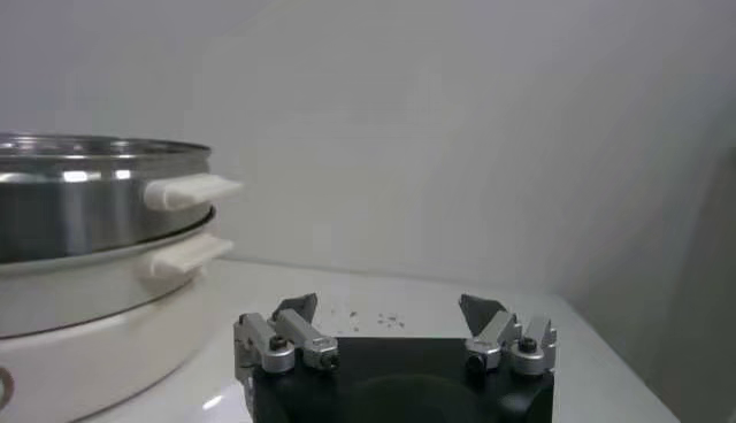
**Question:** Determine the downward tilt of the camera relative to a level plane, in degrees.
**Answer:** ~13°.

